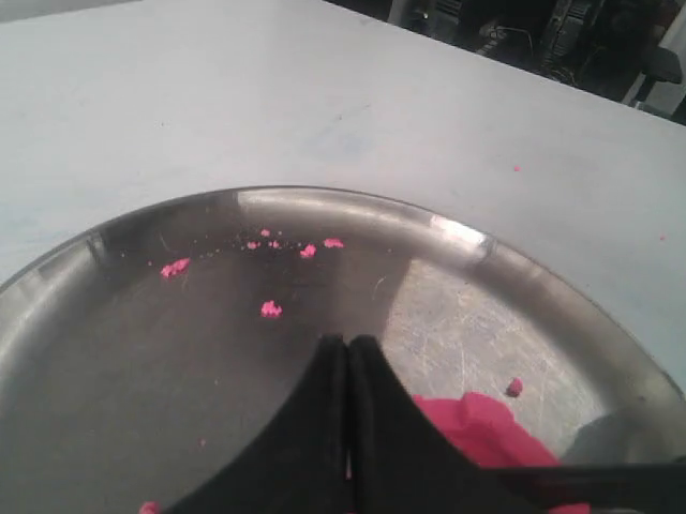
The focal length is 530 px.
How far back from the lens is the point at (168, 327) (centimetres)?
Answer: 20.2 cm
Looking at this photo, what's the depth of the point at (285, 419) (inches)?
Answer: 3.2 in
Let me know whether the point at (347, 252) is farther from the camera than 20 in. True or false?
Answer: false
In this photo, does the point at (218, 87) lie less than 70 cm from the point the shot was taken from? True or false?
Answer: true
